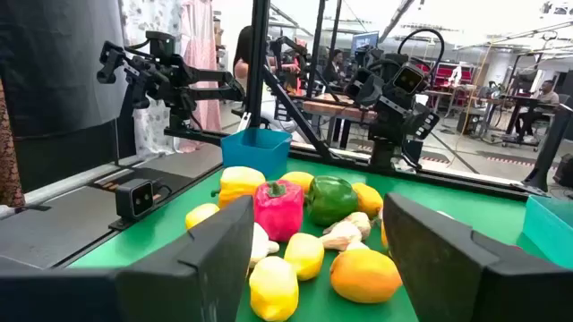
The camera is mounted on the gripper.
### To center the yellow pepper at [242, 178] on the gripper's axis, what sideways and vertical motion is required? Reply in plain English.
Aligning the claw with the yellow pepper at [242, 178] in the gripper's frame takes 7.9 cm left and 12.9 cm down.

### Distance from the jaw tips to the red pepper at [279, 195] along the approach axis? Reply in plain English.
The axial distance from the jaws to the red pepper at [279, 195] is 26.8 cm.

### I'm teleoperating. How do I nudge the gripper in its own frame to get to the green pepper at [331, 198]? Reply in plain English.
In gripper coordinates, the offset from the fingertips to the green pepper at [331, 198] is 6.1 cm right, 16.2 cm down and 31.5 cm forward.

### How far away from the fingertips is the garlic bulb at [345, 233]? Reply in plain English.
Measured at the fingertips, my distance to the garlic bulb at [345, 233] is 31.3 cm.

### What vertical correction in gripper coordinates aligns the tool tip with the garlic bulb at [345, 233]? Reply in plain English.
In the gripper frame, the vertical correction needed to align with the garlic bulb at [345, 233] is 18.1 cm down.

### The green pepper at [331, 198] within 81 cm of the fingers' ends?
Yep

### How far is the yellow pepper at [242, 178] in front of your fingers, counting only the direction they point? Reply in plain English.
In the gripper's forward direction, the gap from the tips to the yellow pepper at [242, 178] measures 31.7 cm.

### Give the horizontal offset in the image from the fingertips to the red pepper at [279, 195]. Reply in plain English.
Seen from the wrist camera, the red pepper at [279, 195] is offset from the fingertips by 2.0 cm left.

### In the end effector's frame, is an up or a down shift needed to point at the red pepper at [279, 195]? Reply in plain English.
In the gripper's own frame, pointing straight at the red pepper at [279, 195] requires the gripper to move down.

